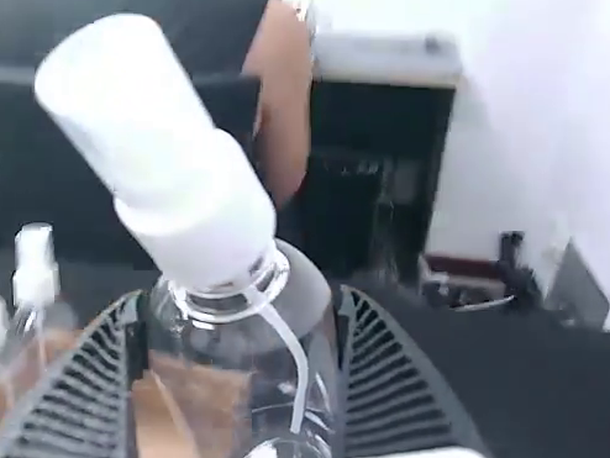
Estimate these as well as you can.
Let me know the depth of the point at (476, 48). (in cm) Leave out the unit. 138.1
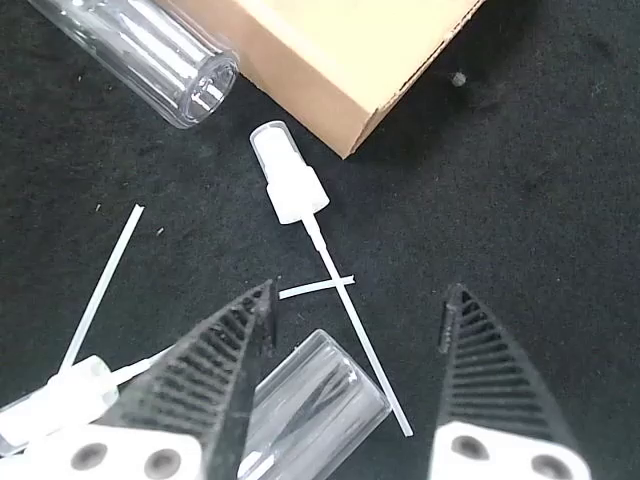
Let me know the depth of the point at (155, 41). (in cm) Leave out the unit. 16.1
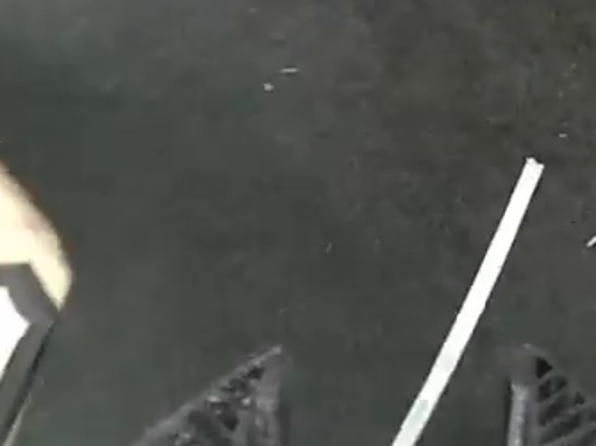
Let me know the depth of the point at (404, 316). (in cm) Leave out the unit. 16.8
